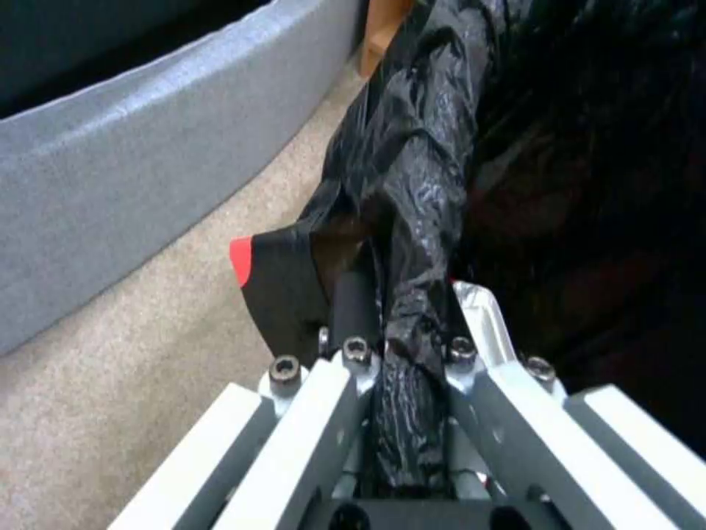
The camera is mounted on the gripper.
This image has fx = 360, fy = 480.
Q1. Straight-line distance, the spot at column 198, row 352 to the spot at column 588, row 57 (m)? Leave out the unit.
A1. 0.443

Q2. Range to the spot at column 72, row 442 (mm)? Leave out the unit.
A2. 375

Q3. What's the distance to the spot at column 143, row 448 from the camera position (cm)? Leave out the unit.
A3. 38.4

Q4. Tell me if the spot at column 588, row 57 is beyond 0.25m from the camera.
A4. No.

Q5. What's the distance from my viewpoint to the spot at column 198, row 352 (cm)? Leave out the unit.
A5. 44.8

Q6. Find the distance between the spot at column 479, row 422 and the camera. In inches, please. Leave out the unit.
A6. 3.4

